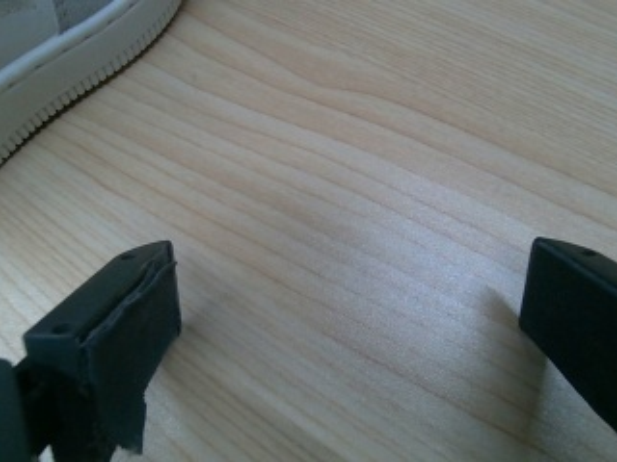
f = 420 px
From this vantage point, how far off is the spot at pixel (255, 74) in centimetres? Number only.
14.2
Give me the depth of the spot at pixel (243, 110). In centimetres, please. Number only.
13.4
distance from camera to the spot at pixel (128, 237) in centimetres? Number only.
11.3
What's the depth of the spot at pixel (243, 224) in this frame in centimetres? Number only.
11.5
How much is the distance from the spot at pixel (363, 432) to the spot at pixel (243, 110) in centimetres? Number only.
9.8
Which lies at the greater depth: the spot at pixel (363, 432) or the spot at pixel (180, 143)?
spot at pixel (180, 143)
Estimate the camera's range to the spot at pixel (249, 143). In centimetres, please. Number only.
12.8
